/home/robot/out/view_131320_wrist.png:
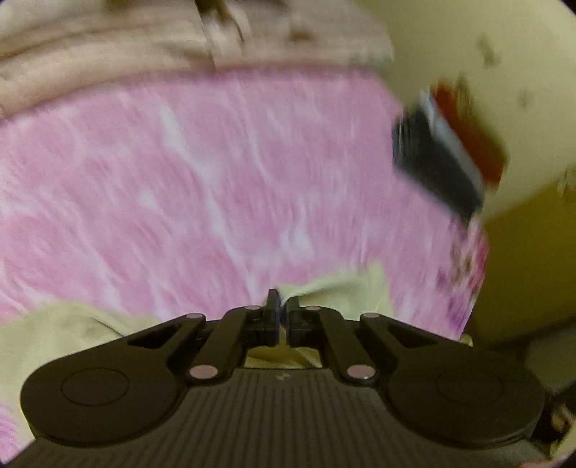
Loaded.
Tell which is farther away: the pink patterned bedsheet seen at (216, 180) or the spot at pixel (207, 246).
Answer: The pink patterned bedsheet seen at (216, 180).
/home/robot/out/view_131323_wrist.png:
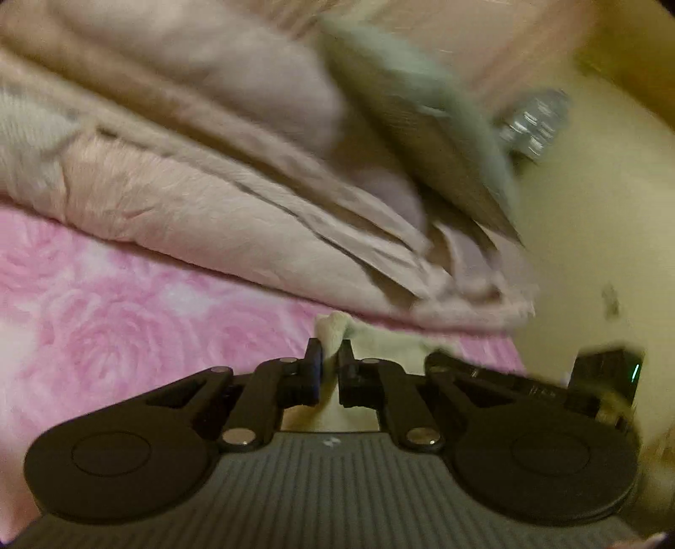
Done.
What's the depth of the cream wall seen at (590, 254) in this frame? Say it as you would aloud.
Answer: One hundred twenty-six centimetres.
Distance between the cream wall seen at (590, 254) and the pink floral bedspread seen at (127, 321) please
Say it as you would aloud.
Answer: One hundred eighty-seven centimetres.
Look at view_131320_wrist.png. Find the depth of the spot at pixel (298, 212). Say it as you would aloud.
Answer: Thirty-eight centimetres.
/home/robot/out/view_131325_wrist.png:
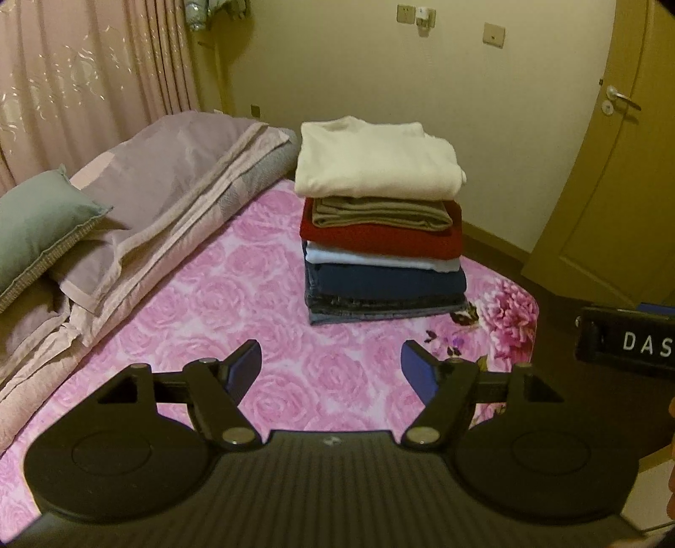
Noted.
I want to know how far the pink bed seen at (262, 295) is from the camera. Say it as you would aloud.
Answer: Sixty-nine centimetres.
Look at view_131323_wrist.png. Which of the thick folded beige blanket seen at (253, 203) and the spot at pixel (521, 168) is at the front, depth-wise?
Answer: The thick folded beige blanket seen at (253, 203).
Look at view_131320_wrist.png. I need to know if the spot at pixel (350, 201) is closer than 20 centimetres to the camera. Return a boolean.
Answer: False
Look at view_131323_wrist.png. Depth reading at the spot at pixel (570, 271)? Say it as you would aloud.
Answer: One hundred thirty-four centimetres.
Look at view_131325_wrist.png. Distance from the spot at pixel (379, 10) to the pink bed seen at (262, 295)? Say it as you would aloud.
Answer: One hundred forty centimetres.
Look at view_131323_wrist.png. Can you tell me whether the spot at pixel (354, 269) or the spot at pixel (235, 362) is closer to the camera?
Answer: The spot at pixel (235, 362).
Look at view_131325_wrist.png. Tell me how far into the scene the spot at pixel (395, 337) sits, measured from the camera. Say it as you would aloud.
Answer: Sixty-two centimetres.
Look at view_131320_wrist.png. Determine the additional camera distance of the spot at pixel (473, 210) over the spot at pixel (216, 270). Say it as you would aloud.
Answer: Thirty-three centimetres.
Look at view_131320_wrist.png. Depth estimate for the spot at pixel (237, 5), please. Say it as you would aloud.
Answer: Thirty-seven centimetres.
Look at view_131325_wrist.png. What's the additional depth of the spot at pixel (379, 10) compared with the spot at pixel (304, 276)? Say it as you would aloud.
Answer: Thirty-seven centimetres.
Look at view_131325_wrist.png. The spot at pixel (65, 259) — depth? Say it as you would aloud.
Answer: Fifty-two centimetres.
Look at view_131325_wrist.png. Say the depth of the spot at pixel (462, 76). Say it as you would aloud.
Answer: One hundred thirteen centimetres.
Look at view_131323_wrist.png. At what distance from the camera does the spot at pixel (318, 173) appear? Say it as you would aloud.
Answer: Twenty-six centimetres.
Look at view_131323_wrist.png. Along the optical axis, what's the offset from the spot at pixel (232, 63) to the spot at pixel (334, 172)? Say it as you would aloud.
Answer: Nine centimetres.
